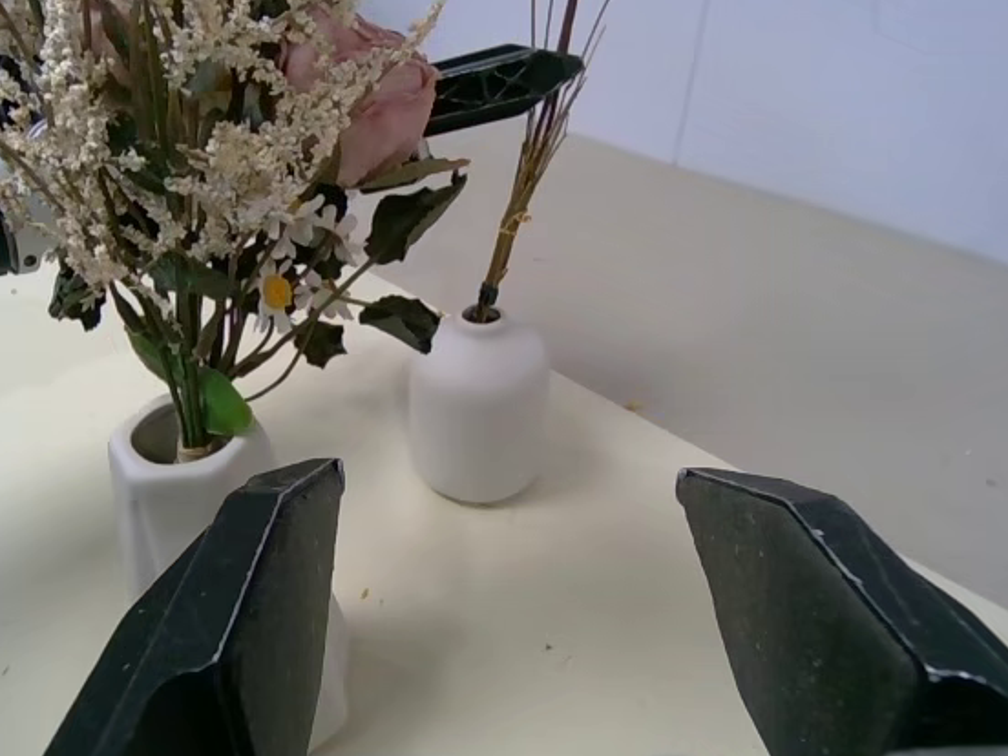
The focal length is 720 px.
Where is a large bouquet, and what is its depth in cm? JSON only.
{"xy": [181, 125], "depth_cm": 15.7}
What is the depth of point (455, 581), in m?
0.338
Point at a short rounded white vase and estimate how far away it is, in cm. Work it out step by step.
Pixel: (479, 393)
Edge pixels: (409, 409), (545, 409)
Size in the image = 545 - 409 = 136 px
Actual size ≈ 6.7 cm
Distance from the camera = focal length * actual size / size in the image = 720 * 6.7 / 136 = 35.5 cm
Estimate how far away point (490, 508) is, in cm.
37.5
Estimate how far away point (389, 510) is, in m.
0.373
